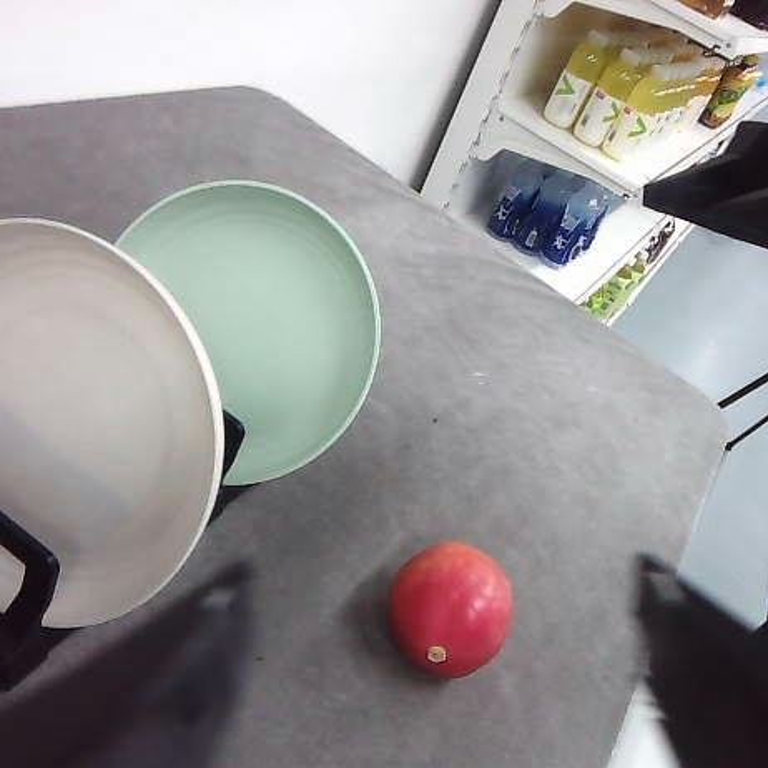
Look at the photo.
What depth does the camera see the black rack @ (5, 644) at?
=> 376 millimetres
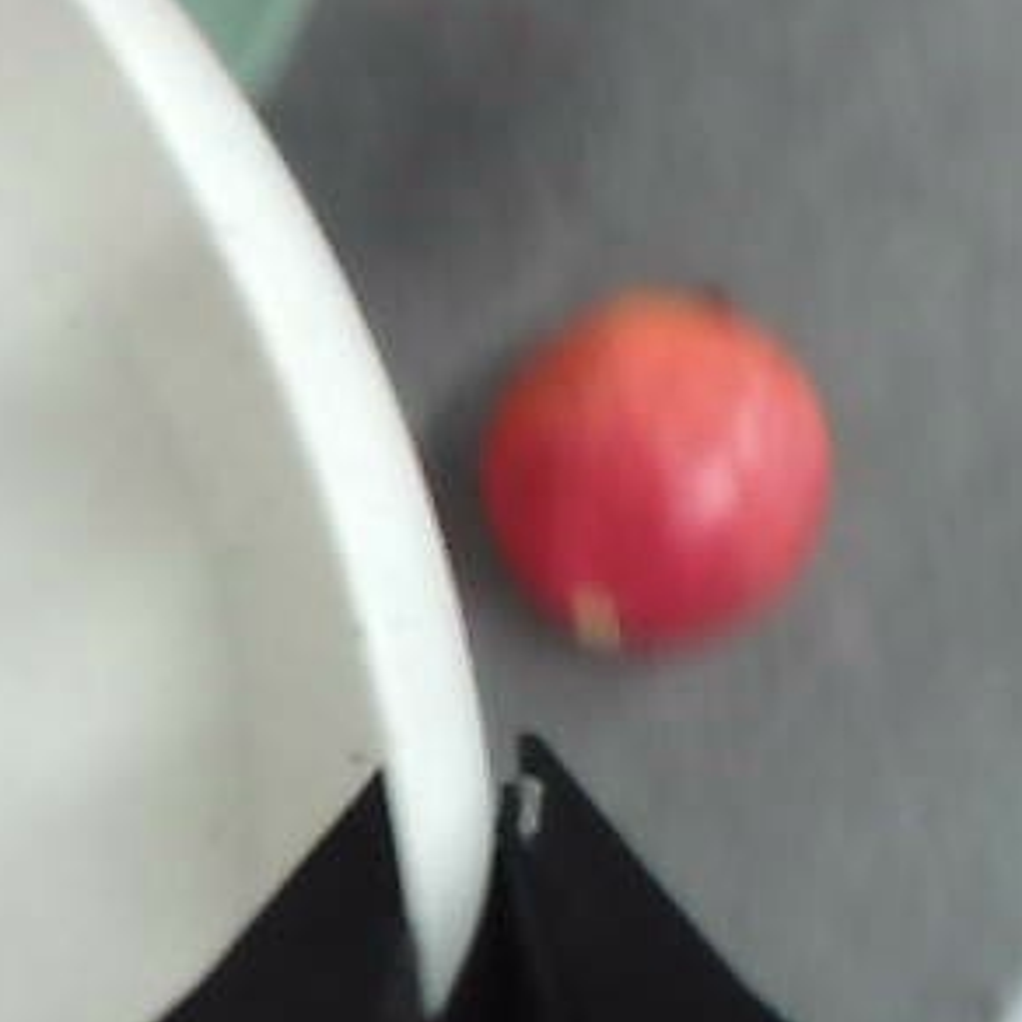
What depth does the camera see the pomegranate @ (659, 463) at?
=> 342 millimetres
